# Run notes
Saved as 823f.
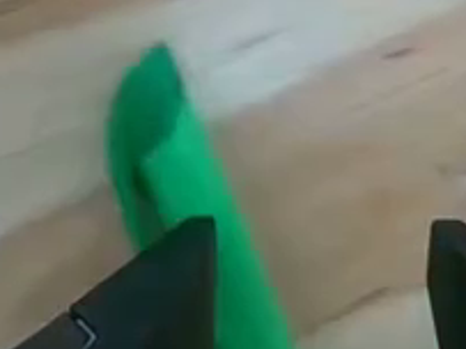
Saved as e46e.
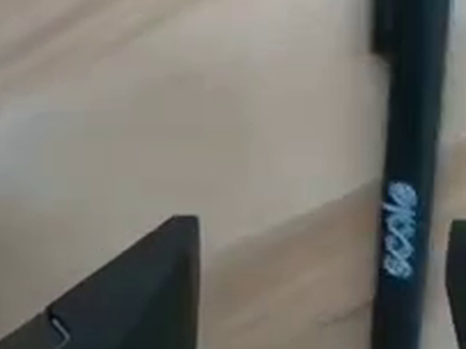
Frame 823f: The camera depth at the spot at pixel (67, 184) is 0.119 meters.
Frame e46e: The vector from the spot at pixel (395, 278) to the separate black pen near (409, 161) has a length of 0.025 meters.
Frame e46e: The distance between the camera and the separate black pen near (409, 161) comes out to 0.134 meters.
